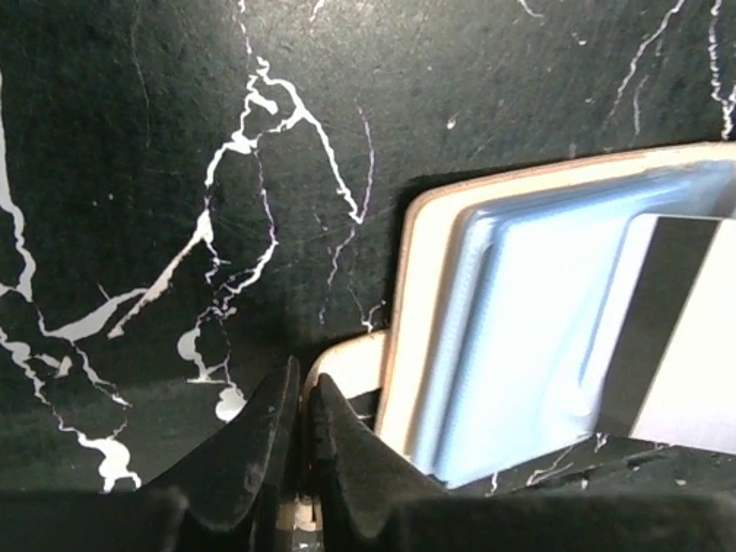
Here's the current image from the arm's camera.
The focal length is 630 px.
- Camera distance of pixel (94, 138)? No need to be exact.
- approximately 102 mm
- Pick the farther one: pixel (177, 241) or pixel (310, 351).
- pixel (310, 351)
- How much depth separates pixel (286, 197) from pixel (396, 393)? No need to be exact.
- approximately 42 mm
